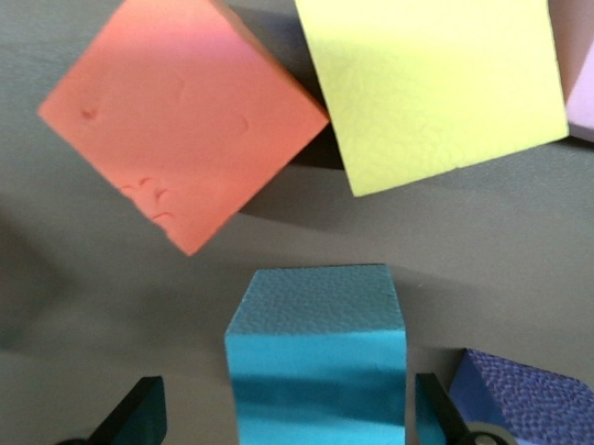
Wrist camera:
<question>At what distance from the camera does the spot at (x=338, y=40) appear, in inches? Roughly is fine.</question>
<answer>roughly 4in</answer>
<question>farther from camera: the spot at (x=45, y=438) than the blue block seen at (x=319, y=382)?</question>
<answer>yes</answer>
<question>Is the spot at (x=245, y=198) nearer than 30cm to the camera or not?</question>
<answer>yes</answer>
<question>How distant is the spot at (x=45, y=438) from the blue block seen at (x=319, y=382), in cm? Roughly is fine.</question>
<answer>roughly 19cm</answer>
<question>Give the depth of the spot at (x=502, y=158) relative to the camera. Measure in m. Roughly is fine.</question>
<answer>roughly 0.17m</answer>
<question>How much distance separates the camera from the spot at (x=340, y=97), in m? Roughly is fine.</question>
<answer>roughly 0.11m</answer>
